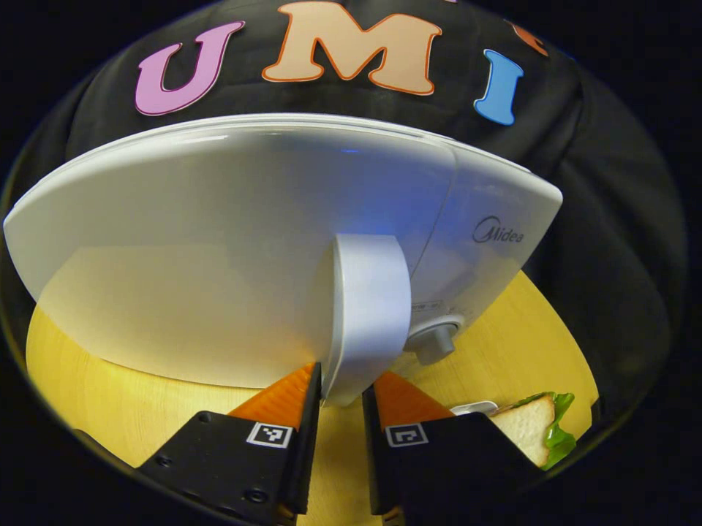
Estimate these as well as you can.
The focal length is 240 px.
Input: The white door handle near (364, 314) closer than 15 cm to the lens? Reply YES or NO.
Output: YES.
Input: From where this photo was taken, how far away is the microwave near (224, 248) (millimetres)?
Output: ~73 mm.
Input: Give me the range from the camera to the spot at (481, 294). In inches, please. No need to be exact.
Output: ~4 in.
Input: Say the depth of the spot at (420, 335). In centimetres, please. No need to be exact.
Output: ~12 cm.
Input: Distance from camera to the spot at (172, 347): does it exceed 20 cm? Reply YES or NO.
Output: NO.
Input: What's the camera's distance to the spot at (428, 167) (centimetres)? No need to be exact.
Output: ~6 cm.
